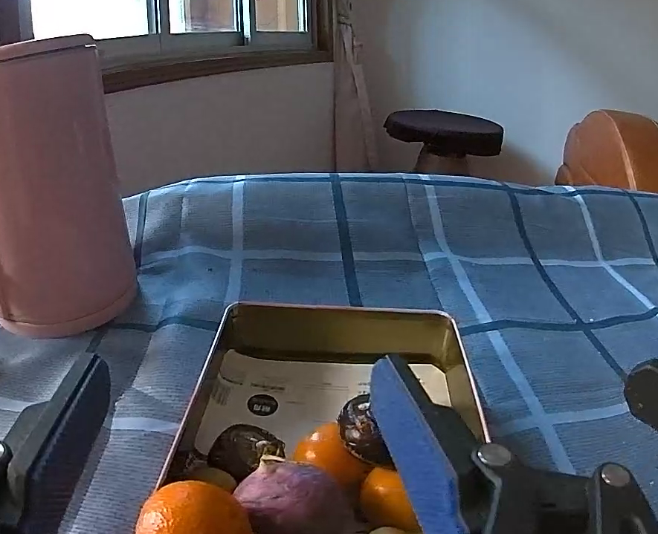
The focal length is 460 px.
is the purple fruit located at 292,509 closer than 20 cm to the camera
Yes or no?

yes

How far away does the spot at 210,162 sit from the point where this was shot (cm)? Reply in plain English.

The distance between the lens and the spot at 210,162 is 162.1 cm.

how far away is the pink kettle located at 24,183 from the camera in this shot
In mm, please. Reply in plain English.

Looking through the camera, the pink kettle located at 24,183 is about 262 mm away.

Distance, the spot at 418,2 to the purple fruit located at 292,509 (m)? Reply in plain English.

The vector from the spot at 418,2 to the purple fruit located at 292,509 has a length of 2.742 m.

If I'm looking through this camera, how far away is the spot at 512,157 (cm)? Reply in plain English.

Looking through the camera, the spot at 512,157 is about 251.0 cm away.

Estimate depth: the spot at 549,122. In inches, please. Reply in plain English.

The spot at 549,122 lies at roughly 91.5 in from the camera.

